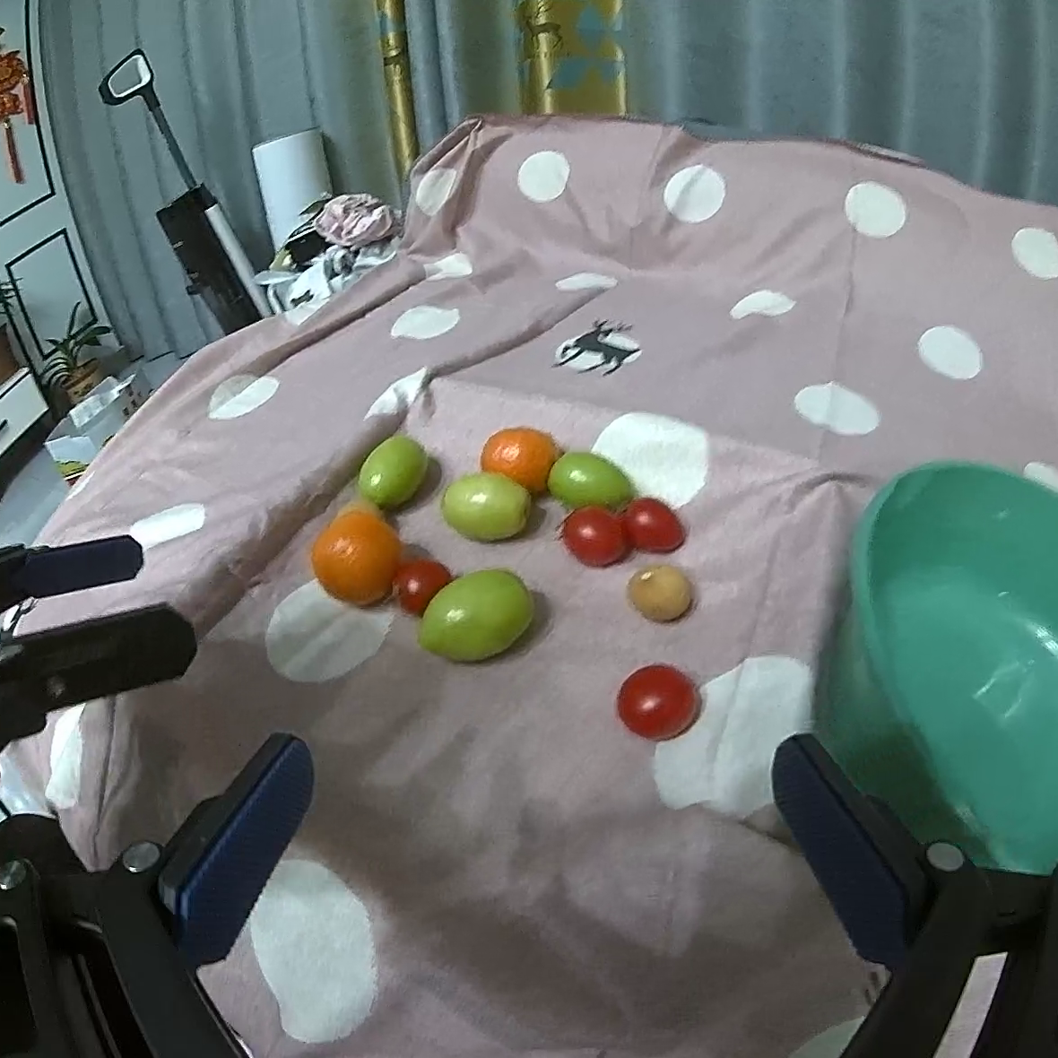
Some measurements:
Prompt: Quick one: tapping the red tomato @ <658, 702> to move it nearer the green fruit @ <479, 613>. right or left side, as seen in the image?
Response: Right

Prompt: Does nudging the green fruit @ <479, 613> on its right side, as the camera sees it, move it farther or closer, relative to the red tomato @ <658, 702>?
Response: Farther

